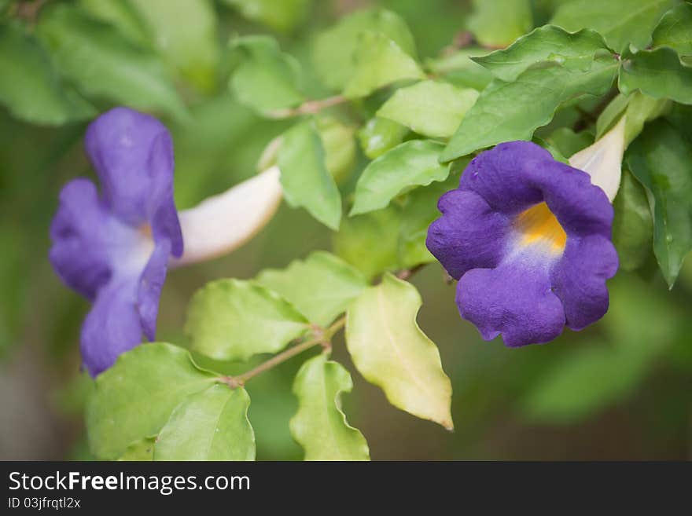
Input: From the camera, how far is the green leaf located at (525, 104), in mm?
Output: 200 mm.
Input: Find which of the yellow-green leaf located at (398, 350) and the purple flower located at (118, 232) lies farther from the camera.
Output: The purple flower.
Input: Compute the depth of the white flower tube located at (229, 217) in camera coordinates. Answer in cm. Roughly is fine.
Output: 25 cm.
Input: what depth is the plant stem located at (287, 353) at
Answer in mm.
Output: 224 mm.
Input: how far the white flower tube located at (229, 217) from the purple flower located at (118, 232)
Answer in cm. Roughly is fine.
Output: 3 cm.
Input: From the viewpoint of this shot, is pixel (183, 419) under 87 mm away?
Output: No.
